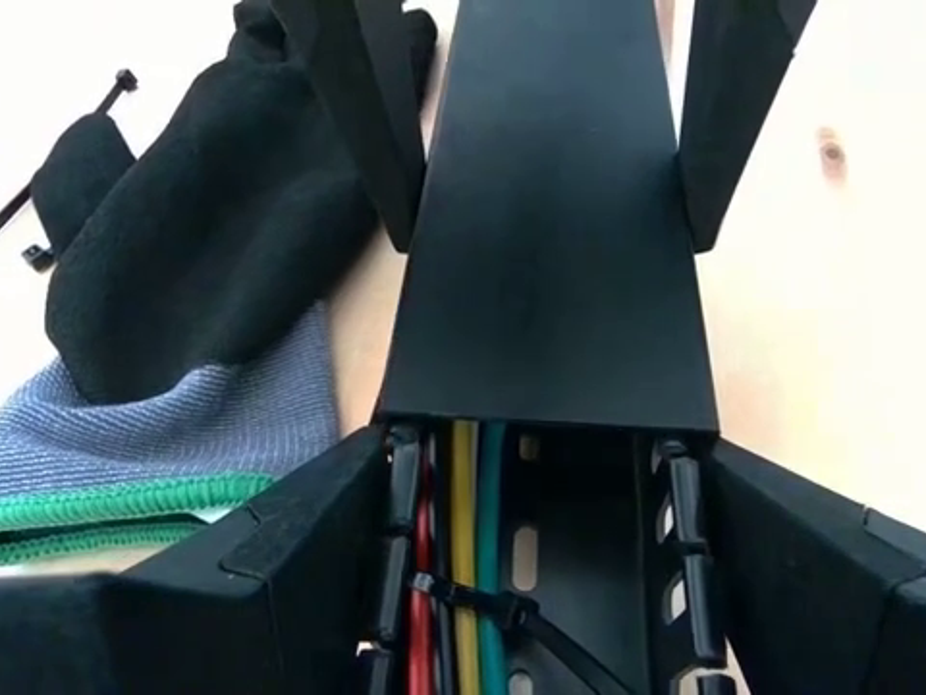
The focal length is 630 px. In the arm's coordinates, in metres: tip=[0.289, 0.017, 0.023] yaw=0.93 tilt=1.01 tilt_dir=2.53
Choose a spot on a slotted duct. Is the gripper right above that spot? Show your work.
Slotted duct: at (550, 253)
Going straight down, the gripper lands at: (541, 463)
Offset right in the picture ~ 0.003 m
Offset up in the picture ~ 0.029 m
Picture right, in the arm's axes = (cos(yaw), sin(yaw)) = (cos(0.93), sin(0.93)) = (0.598, 0.802)
Picture up, in the arm's axes = (-sin(yaw), cos(yaw)) = (-0.802, 0.598)
Move = offset right * picture right + offset up * picture up = 0.003 * (0.598, 0.802) + 0.029 * (-0.802, 0.598) = (-0.021, 0.020) m
Target = tip + move = (0.289, 0.017) + (-0.021, 0.020) = (0.268, 0.037) m
Length of the move = sqrt((-0.021)**2 + 0.020**2) = 0.029 m
Lined up (within 0.02 m)? 0.029 >= 0.02, so no
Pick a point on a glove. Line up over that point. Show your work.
Glove: at (172, 329)
Going straight down, the gripper lands at: (541, 463)
Offset right in the picture ~ -0.088 m
Offset up in the picture ~ 0.048 m
Picture right, in the arm's axes = (cos(yaw), sin(yaw)) = (cos(0.93), sin(0.93)) = (0.598, 0.802)
Picture up, in the arm's axes = (-sin(yaw), cos(yaw)) = (-0.802, 0.598)
Move = offset right * picture right + offset up * picture up = -0.088 * (0.598, 0.802) + 0.048 * (-0.802, 0.598) = (-0.091, -0.042) m
Target = tip + move = (0.289, 0.017) + (-0.091, -0.042) = (0.198, -0.025) m
Length of the move = sqrt((-0.091)**2 + (-0.042)**2) = 0.100 m
Lined up already (within 0.02 m)? 0.100 >= 0.02, so no
